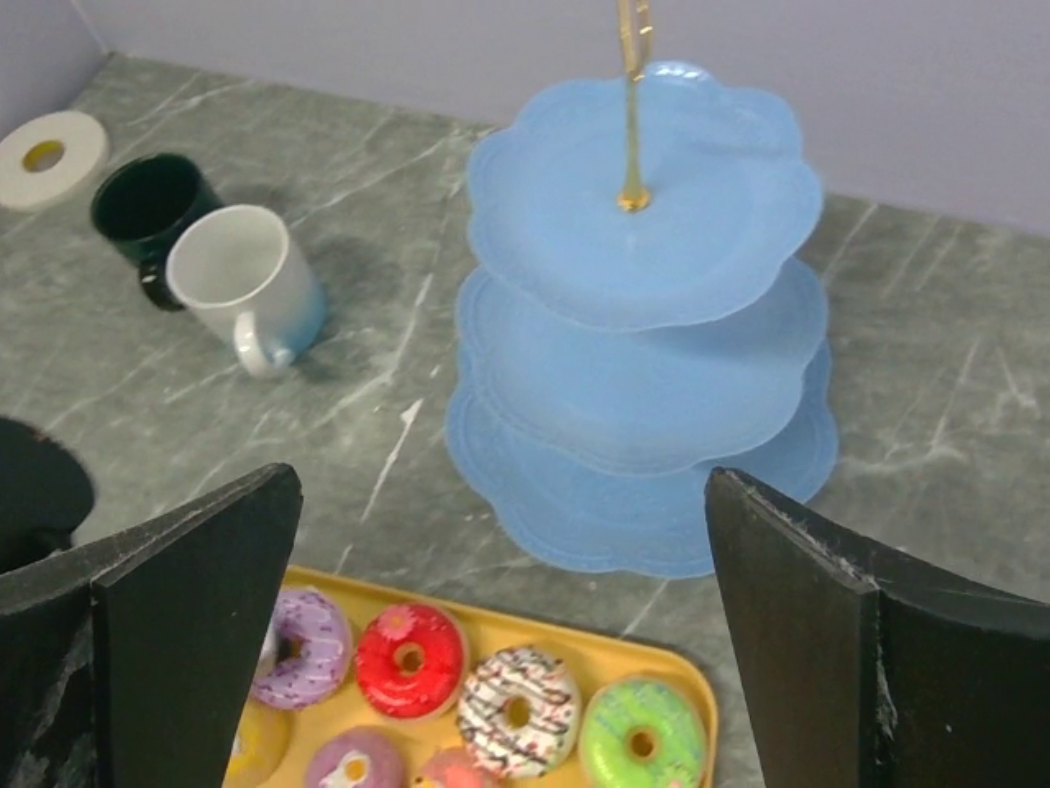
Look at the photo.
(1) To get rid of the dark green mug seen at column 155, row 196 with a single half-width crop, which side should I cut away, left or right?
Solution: left
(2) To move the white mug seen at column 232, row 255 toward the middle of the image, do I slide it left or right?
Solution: right
